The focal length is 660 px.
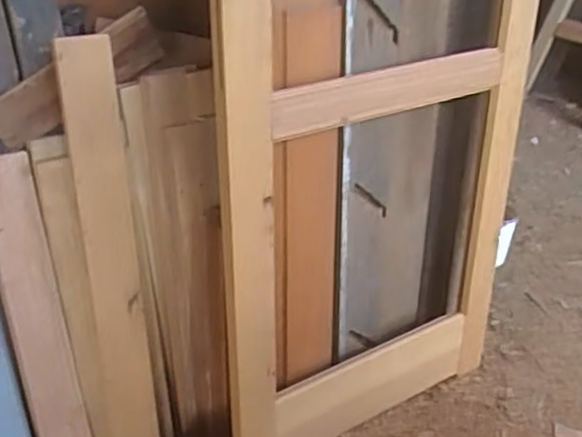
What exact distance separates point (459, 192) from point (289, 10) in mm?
786

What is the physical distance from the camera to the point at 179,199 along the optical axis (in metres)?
1.413

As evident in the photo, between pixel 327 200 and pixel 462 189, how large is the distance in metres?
0.540

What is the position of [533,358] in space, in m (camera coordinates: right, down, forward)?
(0.706, 0.414, 1.985)

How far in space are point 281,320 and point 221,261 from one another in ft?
0.628

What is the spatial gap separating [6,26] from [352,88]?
642 mm

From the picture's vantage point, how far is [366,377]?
5.448ft

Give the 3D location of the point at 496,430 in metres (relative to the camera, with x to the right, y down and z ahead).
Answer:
(0.535, 0.558, 1.749)

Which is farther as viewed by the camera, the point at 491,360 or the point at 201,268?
the point at 491,360

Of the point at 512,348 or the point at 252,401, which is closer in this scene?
the point at 252,401

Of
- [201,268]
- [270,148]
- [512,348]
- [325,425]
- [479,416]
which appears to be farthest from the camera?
[512,348]

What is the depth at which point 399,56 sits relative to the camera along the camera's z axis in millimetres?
1470

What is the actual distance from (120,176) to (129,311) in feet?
0.986

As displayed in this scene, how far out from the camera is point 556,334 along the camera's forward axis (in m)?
2.105

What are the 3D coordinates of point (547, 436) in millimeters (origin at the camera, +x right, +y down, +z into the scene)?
(668, 573, 1758)

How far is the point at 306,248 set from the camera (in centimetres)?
143.7

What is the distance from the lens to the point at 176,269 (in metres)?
1.474

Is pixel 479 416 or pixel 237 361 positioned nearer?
pixel 237 361

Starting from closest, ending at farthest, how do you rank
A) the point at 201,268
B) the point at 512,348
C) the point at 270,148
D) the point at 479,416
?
the point at 270,148
the point at 201,268
the point at 479,416
the point at 512,348

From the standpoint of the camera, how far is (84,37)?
1.169 metres

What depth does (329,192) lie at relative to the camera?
1.400m

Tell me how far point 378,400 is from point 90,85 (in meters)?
1.044

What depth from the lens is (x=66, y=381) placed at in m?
1.373
